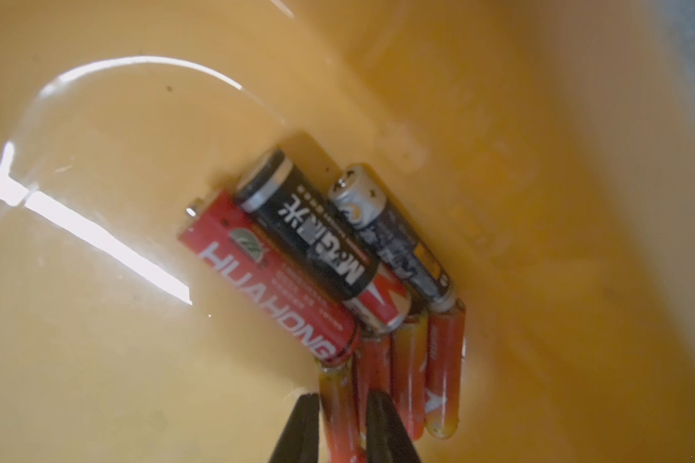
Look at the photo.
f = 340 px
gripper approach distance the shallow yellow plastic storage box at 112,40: 0.9 cm
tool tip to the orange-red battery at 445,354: 3.1 cm
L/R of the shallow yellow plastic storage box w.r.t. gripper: left
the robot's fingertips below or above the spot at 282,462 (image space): above
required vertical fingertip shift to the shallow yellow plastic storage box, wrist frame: up by 8.7 cm
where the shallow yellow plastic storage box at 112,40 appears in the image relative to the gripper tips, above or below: above
